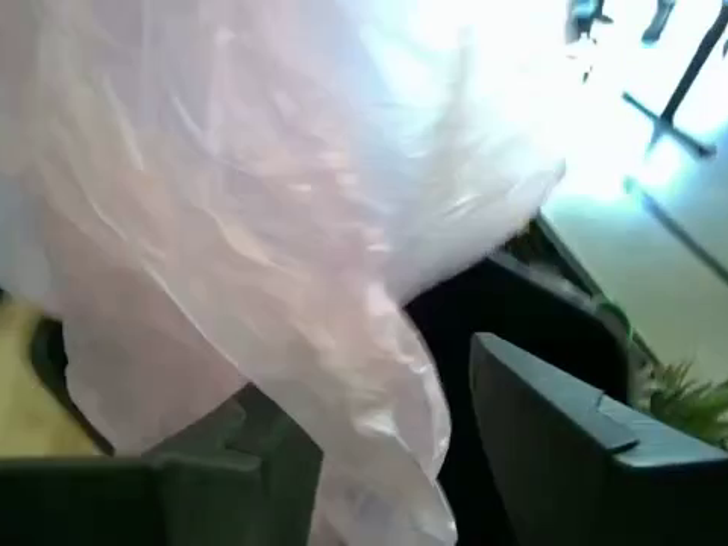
The distance between the lens and the spot at pixel (674,420) is 0.43 metres.
Checking the spot at pixel (716,26) against the spot at pixel (616,226), the farther from the camera turns out to be the spot at pixel (716,26).
The offset in depth of the spot at pixel (715,111) relative to the spot at pixel (710,35) is 0.48 metres.
The estimated depth of the spot at pixel (655,90) from the camera is 3.30 metres.
In this image, the depth of the spot at pixel (712,360) is roughly 1.73 metres.
In the real scene, the spot at pixel (655,90) and the spot at pixel (712,360) are separated by 2.32 metres, point to point.
